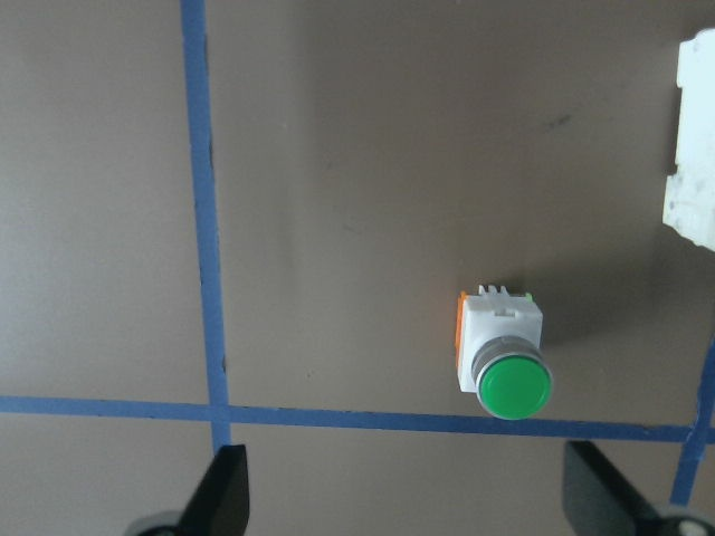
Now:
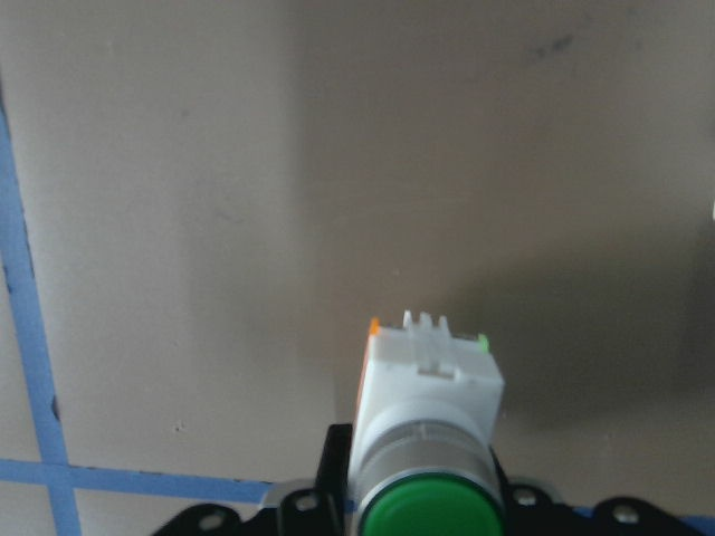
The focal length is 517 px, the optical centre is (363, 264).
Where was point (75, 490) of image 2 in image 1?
[231, 424]
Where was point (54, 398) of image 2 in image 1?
[223, 357]
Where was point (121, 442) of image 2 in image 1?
[268, 387]
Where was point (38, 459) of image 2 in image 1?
[207, 402]
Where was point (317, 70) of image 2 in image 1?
[414, 138]
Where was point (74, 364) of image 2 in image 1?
[240, 332]
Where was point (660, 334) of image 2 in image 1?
[634, 300]
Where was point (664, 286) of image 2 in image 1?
[634, 268]
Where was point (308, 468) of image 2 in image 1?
[399, 401]
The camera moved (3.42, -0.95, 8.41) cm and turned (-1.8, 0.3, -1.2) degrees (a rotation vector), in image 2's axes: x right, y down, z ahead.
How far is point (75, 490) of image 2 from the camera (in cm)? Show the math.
Match in image 1: (231, 424)
Lens distortion: small
With the camera's turn undone = (231, 424) rotated by (1.8, -0.3, 1.2) degrees = (226, 404)
Shift in x = 226 - 75 = 151 px
Pixels from centre = 226 - 363 = -137 px
Depth = (focal length * move right - pixels from centre * move ahead) / shift = (517 * 3.42 - (-137) * 8.41) / 151 = (1768.14 - (-1152.17)) / 151 = 2920.31 / 151 = 19.3 cm
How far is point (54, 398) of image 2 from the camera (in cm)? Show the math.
Match in image 1: (223, 357)
Lens distortion: small
With the camera's turn undone = (223, 357) rotated by (1.8, -0.3, 1.2) degrees = (219, 337)
Shift in x = 219 - 54 = 165 px
Pixels from centre = 219 - 363 = -144 px
Depth = (focal length * move right - pixels from centre * move ahead) / shift = (517 * 3.42 - (-144) * 8.41) / 165 = (1768.14 - (-1211.04)) / 165 = 2979.18 / 165 = 18.1 cm
